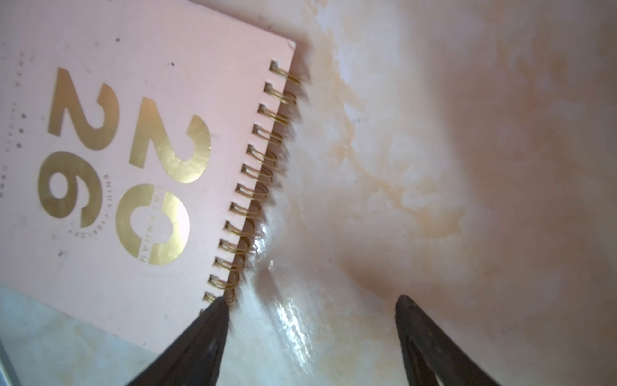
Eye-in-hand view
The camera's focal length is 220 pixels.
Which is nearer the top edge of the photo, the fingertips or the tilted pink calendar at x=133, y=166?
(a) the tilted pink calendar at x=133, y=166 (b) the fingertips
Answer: (a) the tilted pink calendar at x=133, y=166
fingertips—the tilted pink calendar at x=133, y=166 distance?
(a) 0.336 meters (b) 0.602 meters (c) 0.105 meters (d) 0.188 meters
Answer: (c) 0.105 meters
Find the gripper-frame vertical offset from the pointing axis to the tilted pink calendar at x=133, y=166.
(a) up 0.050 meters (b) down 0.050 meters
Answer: (a) up 0.050 meters
